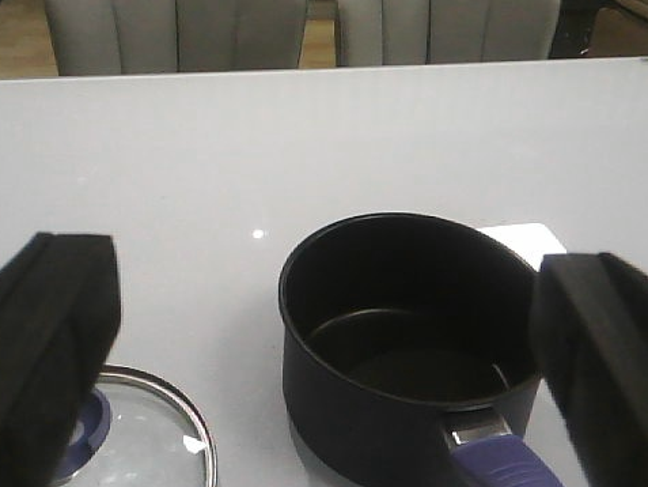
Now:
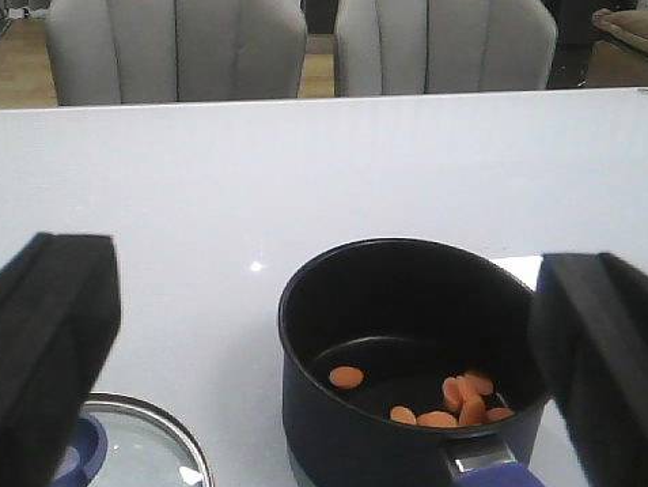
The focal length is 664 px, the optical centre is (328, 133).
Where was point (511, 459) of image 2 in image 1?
[507, 431]
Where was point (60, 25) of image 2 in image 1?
out of view
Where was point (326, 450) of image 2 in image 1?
[326, 422]
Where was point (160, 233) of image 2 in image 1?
[162, 205]
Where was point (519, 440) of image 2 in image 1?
[515, 411]
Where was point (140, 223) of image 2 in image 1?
[142, 195]
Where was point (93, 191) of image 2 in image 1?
[94, 162]
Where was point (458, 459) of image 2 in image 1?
[455, 431]
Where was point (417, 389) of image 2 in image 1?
[415, 362]
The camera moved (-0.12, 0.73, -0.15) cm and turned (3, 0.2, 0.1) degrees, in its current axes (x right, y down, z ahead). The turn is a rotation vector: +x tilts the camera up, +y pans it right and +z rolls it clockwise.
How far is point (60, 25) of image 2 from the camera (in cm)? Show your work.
In image 1: out of view, so can't triangulate
Depth ≈ 118.8 cm
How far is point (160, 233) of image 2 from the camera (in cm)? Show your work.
In image 1: (162, 205)
Lens distortion: small
With the camera's turn undone = (162, 205) rotated by (-3, -0.2, -0.1) degrees = (159, 241)
Shift in y = 241 - 233 = 8 px, too small to triangulate
Depth ≈ 63.1 cm
